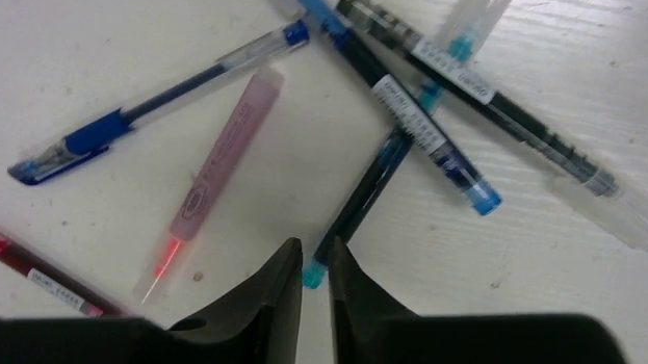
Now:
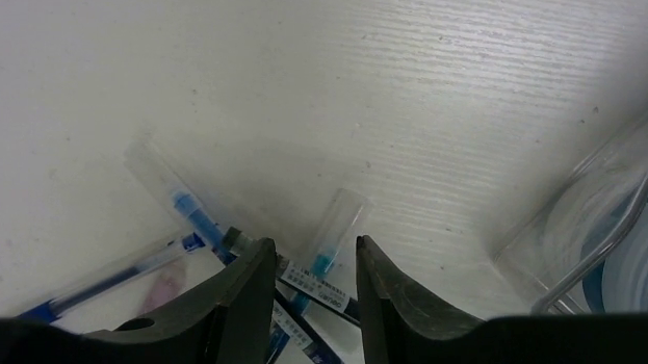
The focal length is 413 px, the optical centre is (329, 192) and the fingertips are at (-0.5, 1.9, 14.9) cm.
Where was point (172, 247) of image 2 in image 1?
[268, 38]
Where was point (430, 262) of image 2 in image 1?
[595, 56]
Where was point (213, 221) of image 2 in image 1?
out of view
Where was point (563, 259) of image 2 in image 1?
out of view
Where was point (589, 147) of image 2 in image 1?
out of view
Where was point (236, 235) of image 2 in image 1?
out of view
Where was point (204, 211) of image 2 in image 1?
out of view
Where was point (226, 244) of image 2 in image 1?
[340, 12]
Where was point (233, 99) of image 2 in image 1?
out of view
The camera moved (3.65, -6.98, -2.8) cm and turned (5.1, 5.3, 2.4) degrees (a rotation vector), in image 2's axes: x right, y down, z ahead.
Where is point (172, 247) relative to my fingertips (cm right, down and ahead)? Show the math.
Match in image 1: (268, 38)
Lens distortion: small
With the camera's turn undone = (268, 38) rotated by (-5.1, -5.3, -2.4) degrees = (225, 80)
Disparity in y = 80 - 247 = -167 px
Pixels from centre = 80 - 192 = -112 px
Depth = (focal length * move down - pixels from centre * move ahead) / disparity = (413 * (-6.98) - (-112) * (-2.8)) / (-167) = (-2882.74 - 313.6) / (-167) = -3196.34 / (-167) = 19.1 cm
Right of the camera = (x - centre x) * depth / focal length = (172 - 329) * 19.1 / 413 = -7.3 cm
Down from the camera = (y - centre y) * depth / focal length = (247 - 192) * 19.1 / 413 = 2.5 cm
From the fingertips = (right, down, depth) - fingertips = (-7.3, 2.5, 19.1) - (-0.5, 1.9, 14.9) = (-6.8, 0.6, 4.2) cm
Would closing now pinch that exact spot? no
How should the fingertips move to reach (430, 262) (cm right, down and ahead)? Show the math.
Match in image 1: (595, 56)
Lens distortion: small
With the camera's turn undone = (595, 56) rotated by (-5.1, -5.3, -2.4) degrees = (534, 92)
Disparity in y = 92 - 262 = -170 px
Pixels from centre = 92 - 192 = -100 px
Depth = (focal length * move down - pixels from centre * move ahead) / disparity = (413 * (-6.98) - (-100) * (-2.8)) / (-170) = (-2882.74 - 280) / (-170) = -3162.74 / (-170) = 18.6 cm
Right of the camera = (x - centre x) * depth / focal length = (430 - 329) * 18.6 / 413 = 4.5 cm
Down from the camera = (y - centre y) * depth / focal length = (262 - 192) * 18.6 / 413 = 3.2 cm
From the fingertips = (right, down, depth) - fingertips = (4.5, 3.2, 18.6) - (-0.5, 1.9, 14.9) = (5.0, 1.3, 3.7) cm
Would closing now pinch that exact spot? no
